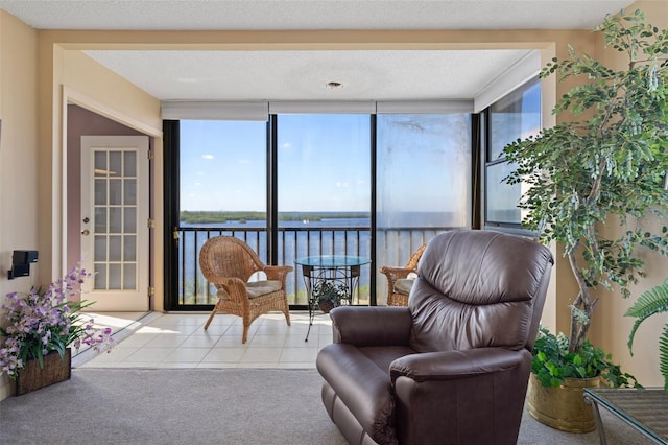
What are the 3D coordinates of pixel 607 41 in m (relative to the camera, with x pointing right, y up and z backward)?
(1.39, 0.92, -2.10)

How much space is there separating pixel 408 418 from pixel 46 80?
10.1 feet

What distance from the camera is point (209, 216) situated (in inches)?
191

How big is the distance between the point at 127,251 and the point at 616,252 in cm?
460

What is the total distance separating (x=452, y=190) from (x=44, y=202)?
381 centimetres

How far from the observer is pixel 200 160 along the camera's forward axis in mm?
4797

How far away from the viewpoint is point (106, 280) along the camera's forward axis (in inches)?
184

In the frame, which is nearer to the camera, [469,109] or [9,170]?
[9,170]

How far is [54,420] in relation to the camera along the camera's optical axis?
90.0 inches

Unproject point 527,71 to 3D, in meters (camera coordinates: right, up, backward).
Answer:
(1.54, 1.20, -3.28)

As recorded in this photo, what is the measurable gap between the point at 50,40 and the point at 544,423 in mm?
3881

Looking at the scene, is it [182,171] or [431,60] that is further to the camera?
[182,171]

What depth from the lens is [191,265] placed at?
493 centimetres

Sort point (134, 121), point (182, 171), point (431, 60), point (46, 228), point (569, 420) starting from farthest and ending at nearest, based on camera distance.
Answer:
1. point (182, 171)
2. point (134, 121)
3. point (431, 60)
4. point (46, 228)
5. point (569, 420)

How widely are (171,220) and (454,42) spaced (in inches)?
138

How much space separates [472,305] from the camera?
2.07m

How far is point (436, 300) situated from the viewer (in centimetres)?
231

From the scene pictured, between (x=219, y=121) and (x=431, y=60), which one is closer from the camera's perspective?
(x=431, y=60)

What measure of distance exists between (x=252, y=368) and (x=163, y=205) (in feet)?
7.87

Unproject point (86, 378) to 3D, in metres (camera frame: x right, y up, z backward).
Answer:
(-1.70, -1.07, -2.83)

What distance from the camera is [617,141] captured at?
1.96 m

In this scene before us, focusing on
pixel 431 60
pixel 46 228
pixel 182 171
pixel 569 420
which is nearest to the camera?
pixel 569 420

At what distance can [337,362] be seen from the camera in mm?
1978
